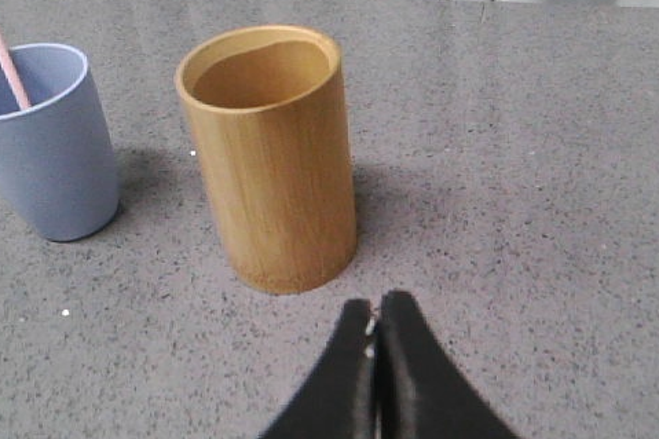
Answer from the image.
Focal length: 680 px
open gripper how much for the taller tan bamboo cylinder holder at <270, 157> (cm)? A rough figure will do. ~8 cm
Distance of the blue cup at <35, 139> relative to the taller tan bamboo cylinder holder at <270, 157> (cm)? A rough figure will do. ~14 cm
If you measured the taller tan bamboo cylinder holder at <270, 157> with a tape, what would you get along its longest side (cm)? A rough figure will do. ~15 cm
